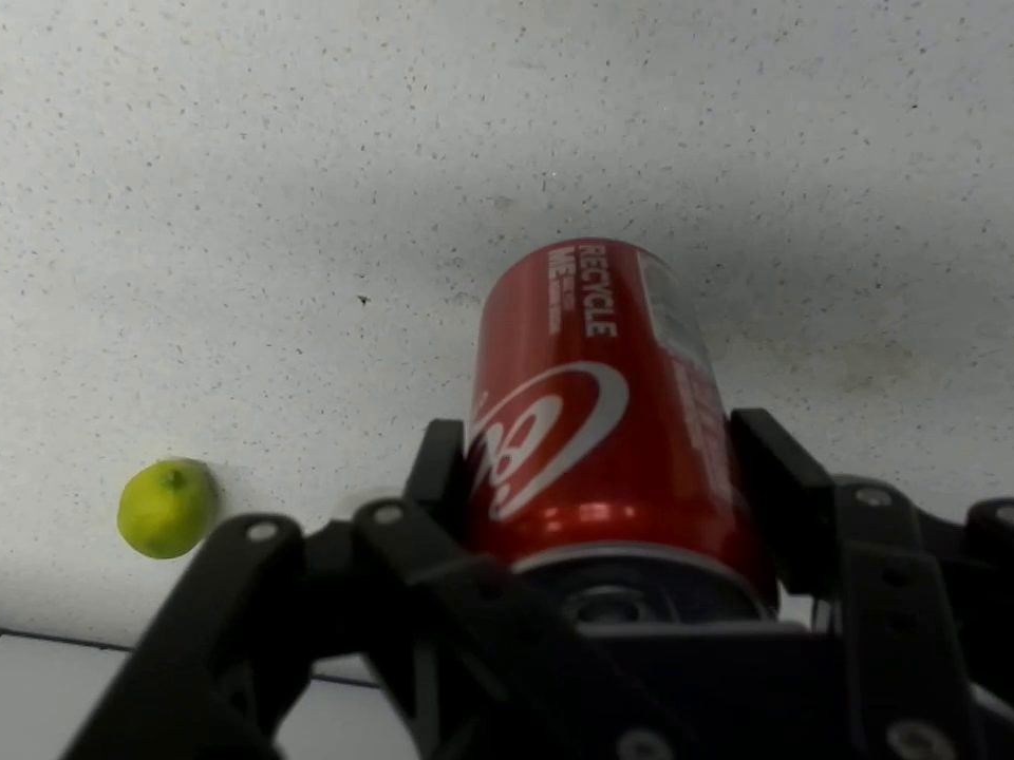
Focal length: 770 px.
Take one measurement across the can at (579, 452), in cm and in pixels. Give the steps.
True span ≈ 5.2 cm
Edges: (471, 485), (723, 410)
Span in the image = √((723 − 471)² + (485 − 410)²) = 263 px
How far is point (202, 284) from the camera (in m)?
0.46
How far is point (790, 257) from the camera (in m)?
0.43
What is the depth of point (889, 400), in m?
0.46
